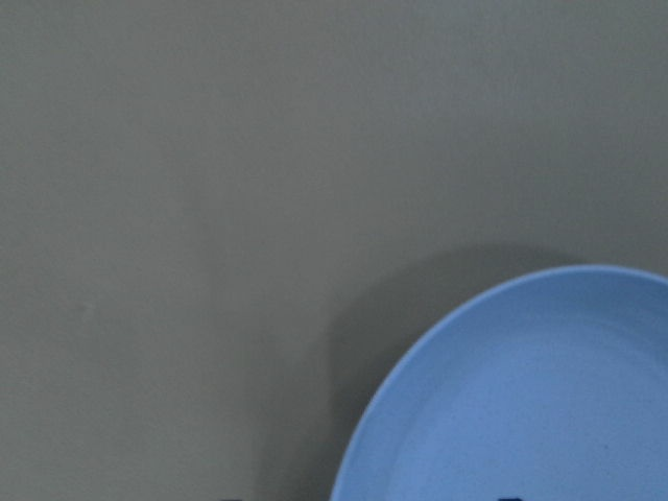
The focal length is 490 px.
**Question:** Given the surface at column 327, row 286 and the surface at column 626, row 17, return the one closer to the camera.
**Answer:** The surface at column 327, row 286.

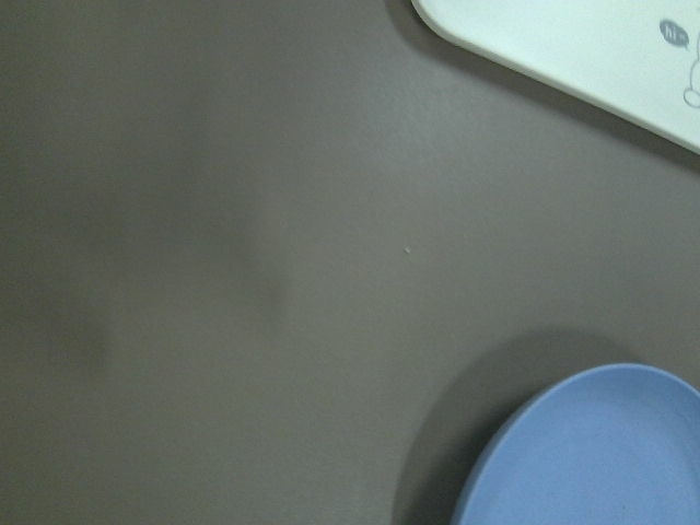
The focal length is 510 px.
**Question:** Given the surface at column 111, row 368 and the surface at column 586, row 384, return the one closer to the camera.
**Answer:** The surface at column 111, row 368.

